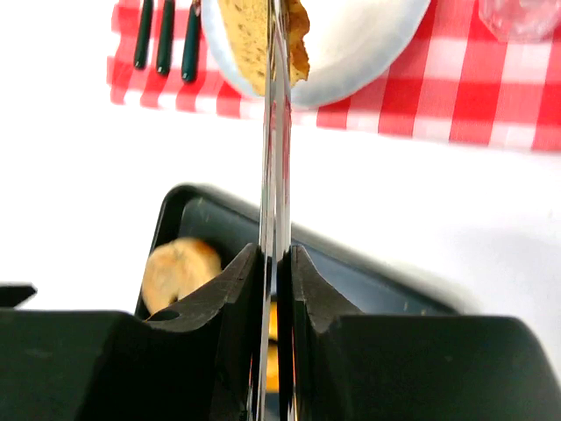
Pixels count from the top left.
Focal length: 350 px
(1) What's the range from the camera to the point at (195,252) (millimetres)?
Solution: 355 mm
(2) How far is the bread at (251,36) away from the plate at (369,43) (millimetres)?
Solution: 110 mm
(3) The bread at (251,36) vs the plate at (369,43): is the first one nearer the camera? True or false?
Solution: True
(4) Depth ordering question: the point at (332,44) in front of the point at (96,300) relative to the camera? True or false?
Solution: True
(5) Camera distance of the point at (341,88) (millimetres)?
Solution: 279 mm
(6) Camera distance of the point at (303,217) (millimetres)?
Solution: 346 mm
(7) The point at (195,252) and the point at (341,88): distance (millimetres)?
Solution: 213 mm
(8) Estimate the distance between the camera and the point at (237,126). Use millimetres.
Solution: 369 mm
